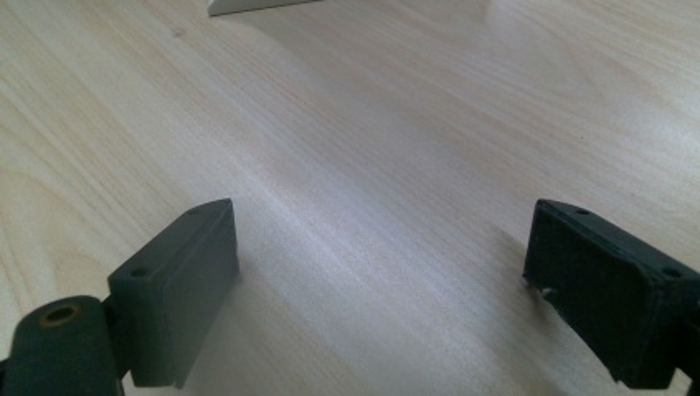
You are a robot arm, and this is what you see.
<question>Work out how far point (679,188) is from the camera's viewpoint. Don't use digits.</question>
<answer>Twelve centimetres</answer>
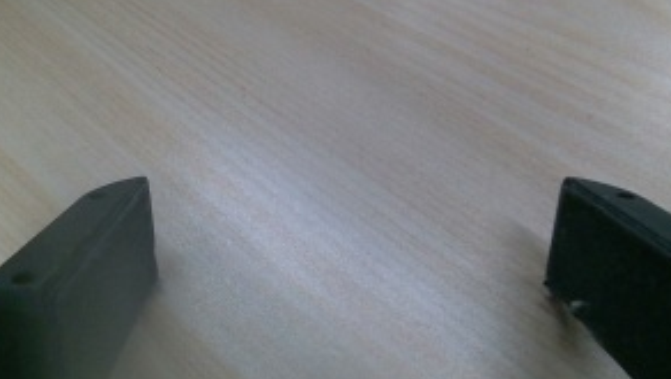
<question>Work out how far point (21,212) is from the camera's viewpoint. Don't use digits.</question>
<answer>Eleven centimetres</answer>
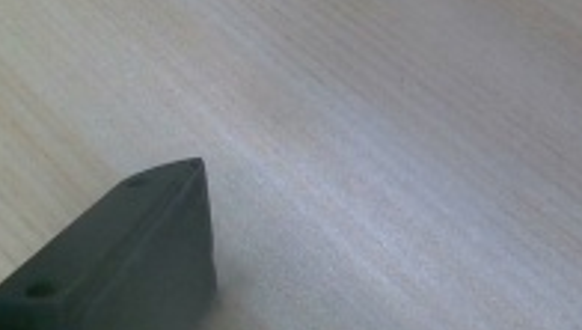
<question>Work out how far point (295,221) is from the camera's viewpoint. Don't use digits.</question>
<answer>Eleven centimetres</answer>
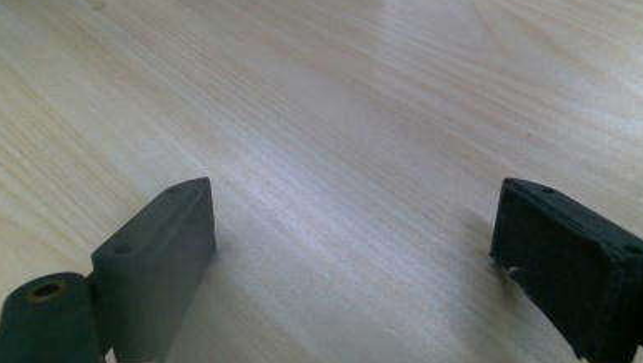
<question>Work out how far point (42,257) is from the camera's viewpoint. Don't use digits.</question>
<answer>Ten centimetres</answer>
